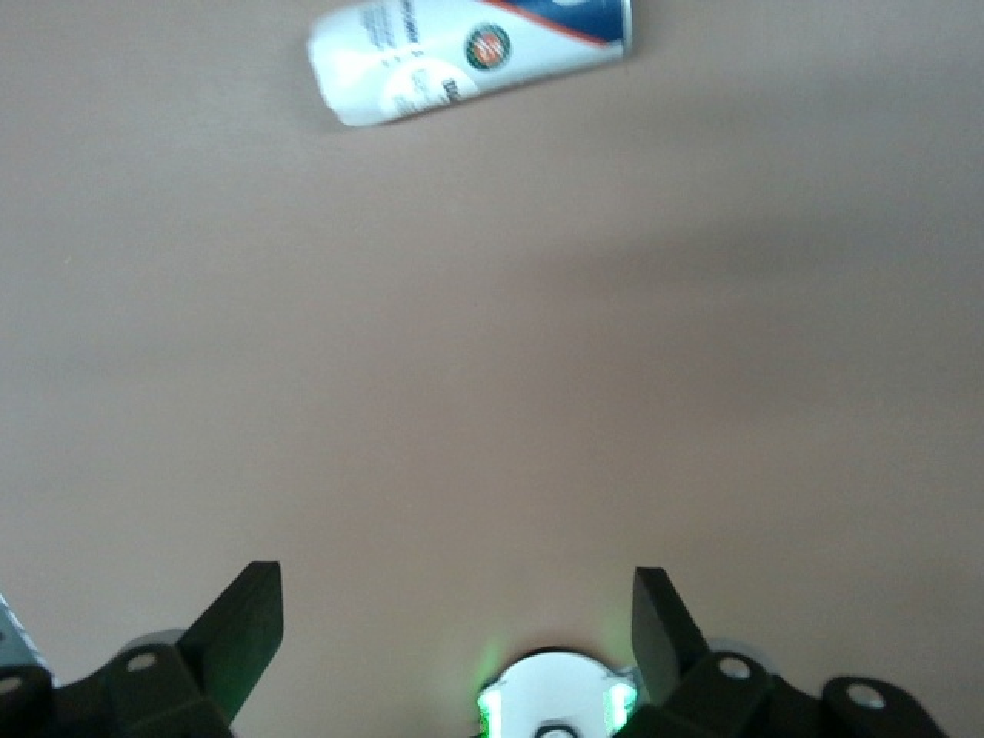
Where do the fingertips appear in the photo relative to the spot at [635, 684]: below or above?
above

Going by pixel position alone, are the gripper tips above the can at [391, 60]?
no

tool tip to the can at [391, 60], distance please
roughly 35.2 cm

